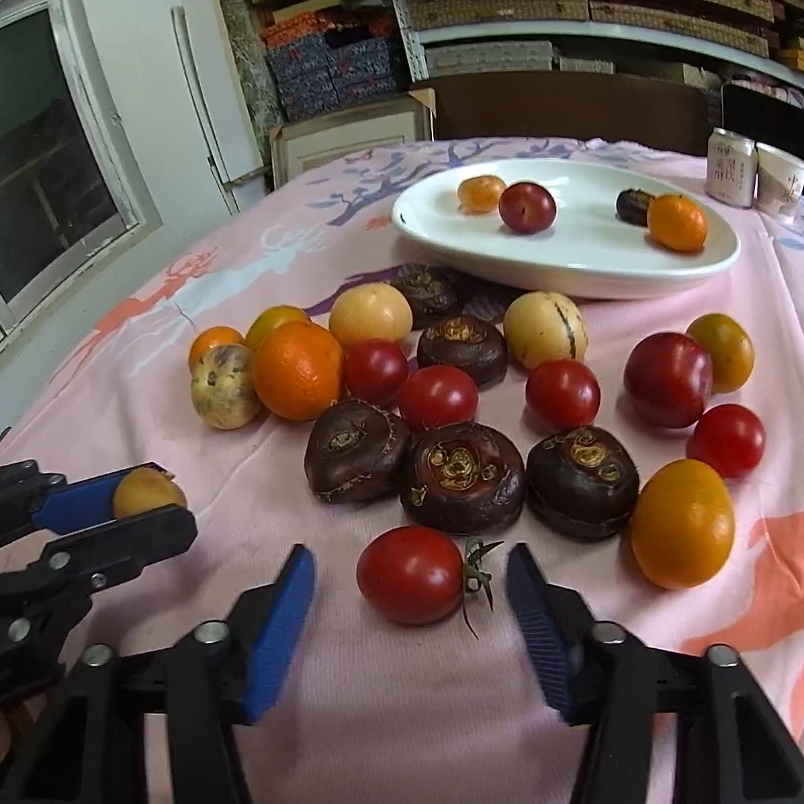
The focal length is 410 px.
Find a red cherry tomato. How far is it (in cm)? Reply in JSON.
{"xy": [412, 575], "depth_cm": 10.7}
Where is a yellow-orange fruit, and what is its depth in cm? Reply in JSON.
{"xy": [682, 524], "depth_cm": 9.6}
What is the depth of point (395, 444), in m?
0.146
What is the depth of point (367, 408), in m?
0.160
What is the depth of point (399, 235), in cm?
31.1
